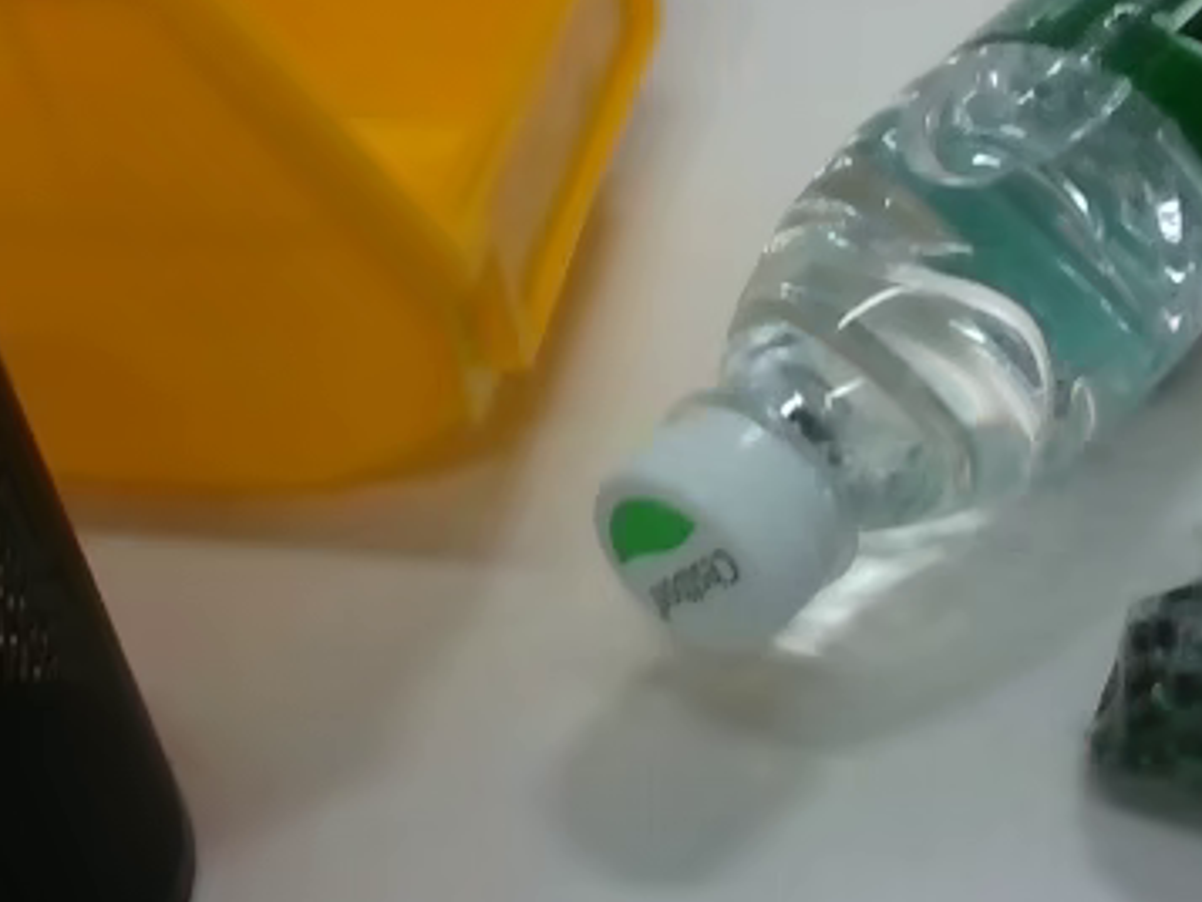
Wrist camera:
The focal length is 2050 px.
[request] If a gripper carried one of them right in front of its camera, which would leave more of the scene visible, the bottle near 1021,244 or the cap near 722,526?
[reply] The cap.
[request] Would it be wrong to call the cap near 722,526 the larger one compared with the bottle near 1021,244?
[reply] Yes.
[request] Hauling the cap near 722,526 over to the bottle near 1021,244, which side of the cap near 722,526 is the trailing side, left or right?
[reply] Left.
[request] Would tapping the bottle near 1021,244 from the left move it closer to the middle of the image?
[reply] No.
